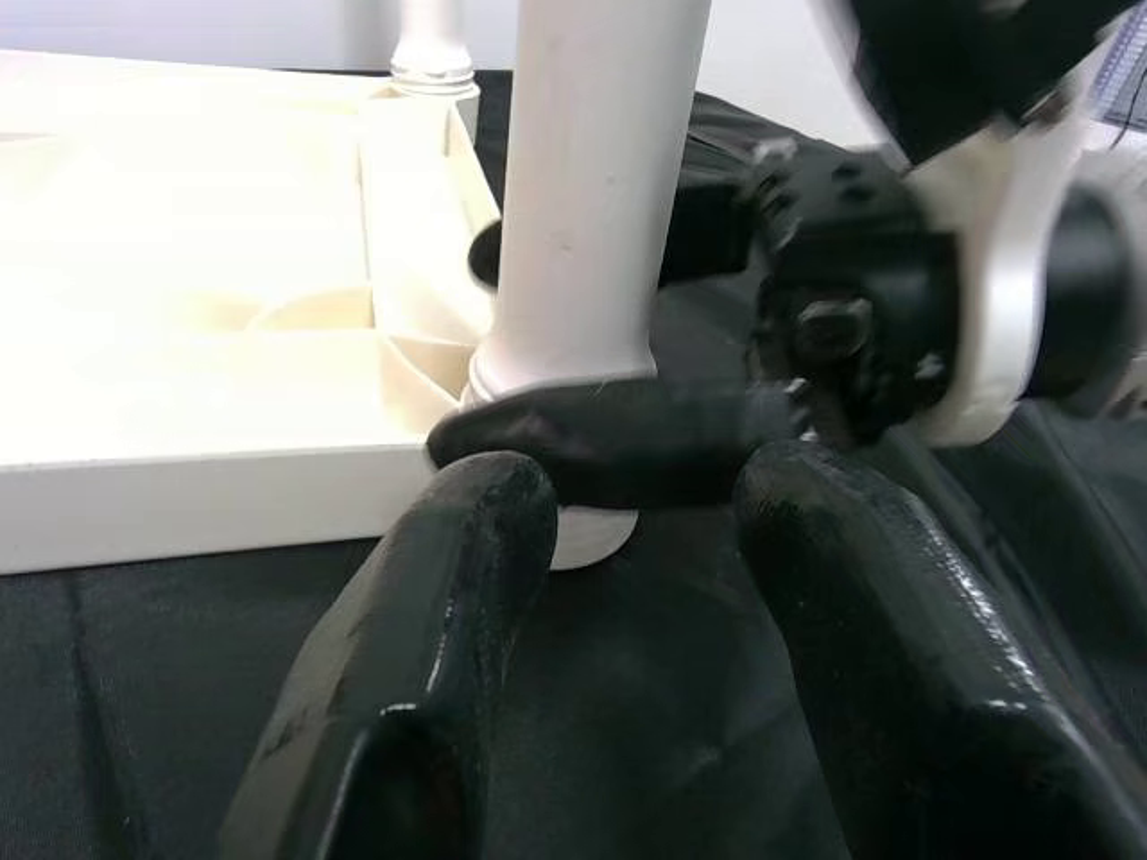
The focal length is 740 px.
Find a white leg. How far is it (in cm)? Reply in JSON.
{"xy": [606, 67], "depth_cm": 12.0}
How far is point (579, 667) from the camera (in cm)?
17.5
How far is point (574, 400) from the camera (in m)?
0.129
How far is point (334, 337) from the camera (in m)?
0.208
